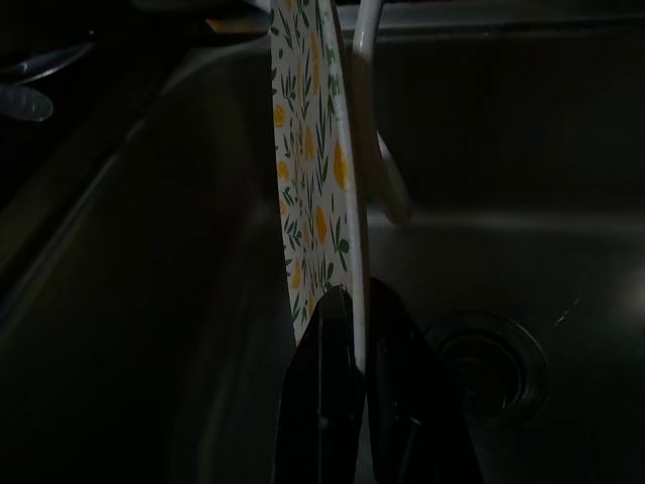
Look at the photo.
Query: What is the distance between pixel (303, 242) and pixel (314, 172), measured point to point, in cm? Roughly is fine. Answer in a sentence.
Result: The Euclidean distance from pixel (303, 242) to pixel (314, 172) measures 5 centimeters.
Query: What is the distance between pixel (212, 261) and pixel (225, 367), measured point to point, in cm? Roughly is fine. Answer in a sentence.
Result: The Euclidean distance from pixel (212, 261) to pixel (225, 367) measures 9 centimeters.
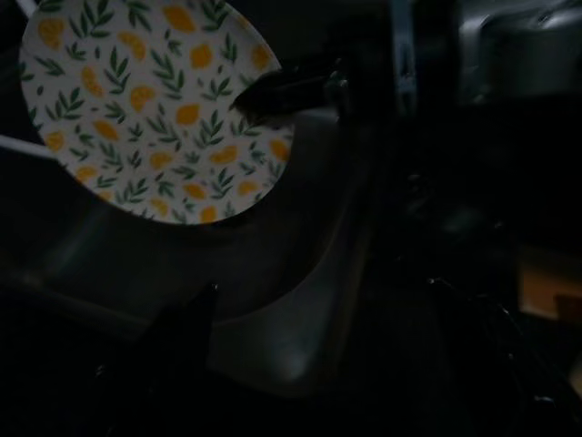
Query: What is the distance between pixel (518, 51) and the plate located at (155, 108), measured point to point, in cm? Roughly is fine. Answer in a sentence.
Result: The Euclidean distance from pixel (518, 51) to the plate located at (155, 108) measures 21 centimeters.
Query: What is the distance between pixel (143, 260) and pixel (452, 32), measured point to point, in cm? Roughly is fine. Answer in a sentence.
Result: The Euclidean distance from pixel (143, 260) to pixel (452, 32) measures 37 centimeters.
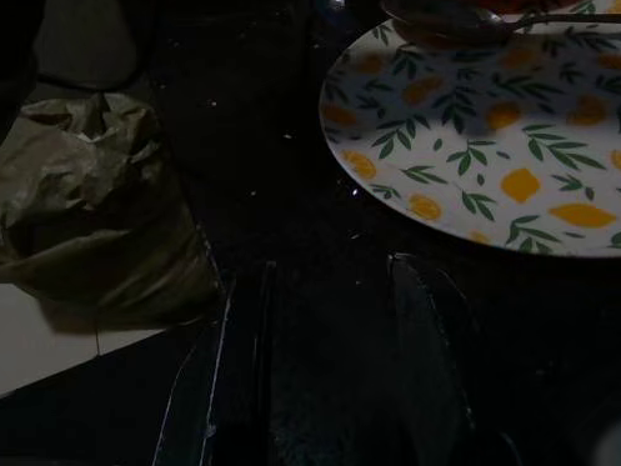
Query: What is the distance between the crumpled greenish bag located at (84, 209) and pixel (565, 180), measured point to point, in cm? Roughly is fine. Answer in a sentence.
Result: The Euclidean distance from the crumpled greenish bag located at (84, 209) to pixel (565, 180) measures 75 centimeters.
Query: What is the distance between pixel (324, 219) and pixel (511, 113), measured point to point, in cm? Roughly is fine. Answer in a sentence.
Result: The Euclidean distance from pixel (324, 219) to pixel (511, 113) measures 10 centimeters.
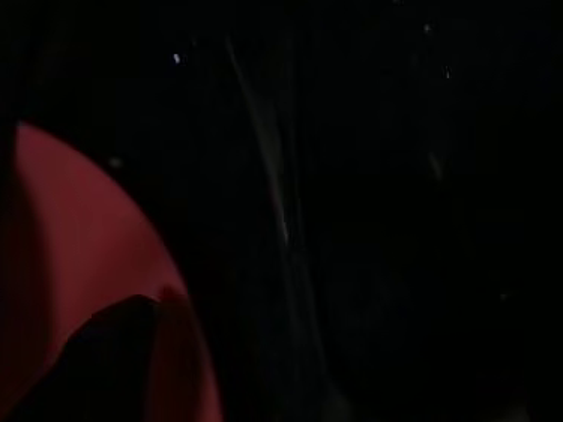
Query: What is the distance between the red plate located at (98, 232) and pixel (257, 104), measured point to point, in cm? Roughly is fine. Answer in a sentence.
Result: The Euclidean distance from the red plate located at (98, 232) to pixel (257, 104) measures 6 centimeters.
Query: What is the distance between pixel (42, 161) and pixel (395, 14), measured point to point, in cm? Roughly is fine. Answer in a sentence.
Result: The Euclidean distance from pixel (42, 161) to pixel (395, 14) measures 11 centimeters.
